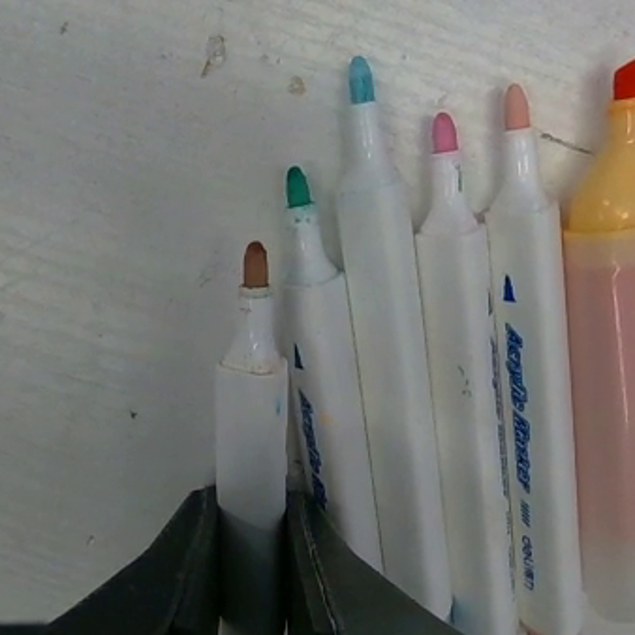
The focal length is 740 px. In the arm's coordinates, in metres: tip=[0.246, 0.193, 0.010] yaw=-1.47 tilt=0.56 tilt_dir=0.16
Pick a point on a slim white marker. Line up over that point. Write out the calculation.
Slim white marker: at (250, 376)
Spot straight below the gripper: (252, 476)
Gap right in the picture ≈ 0.001 m
Gap up in the picture ≈ 0.027 m
Picture right, in the arm's axes = (cos(yaw), sin(yaw)) = (cos(-1.47), sin(-1.47)) = (0.101, -0.995)
Picture up, in the arm's axes = (-sin(yaw), cos(yaw)) = (0.995, 0.101)
Move = gap right × picture right + gap up × picture up = 0.001 × (0.101, -0.995) + 0.027 × (0.995, 0.101) = (0.027, 0.002) m
New position = tip + move = (0.246, 0.193) + (0.027, 0.002) = (0.273, 0.195) m
Distance to move = √(0.027² + 0.002²) = 0.027 m
Lined up before moving (within 0.02 m)? 0.027 ≥ 0.02, so no
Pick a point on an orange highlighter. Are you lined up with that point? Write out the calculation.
Orange highlighter: at (634, 233)
Spot straight below the gripper: (252, 476)
Gap right in the picture ≈ 0.065 m
Gap up in the picture ≈ 0.050 m
Picture right, in the arm's axes = (cos(yaw), sin(yaw)) = (cos(-1.47), sin(-1.47)) = (0.101, -0.995)
Picture up, in the arm's axes = (-sin(yaw), cos(yaw)) = (0.995, 0.101)
Move = gap right × picture right + gap up × picture up = 0.065 × (0.101, -0.995) + 0.050 × (0.995, 0.101) = (0.056, -0.060) m
New position = tip + move = (0.246, 0.193) + (0.056, -0.060) = (0.302, 0.133) m
Distance to move = √(0.056² + (-0.060)²) = 0.082 m
Lined up (within 0.02 m)? 0.082 ≥ 0.02, so no
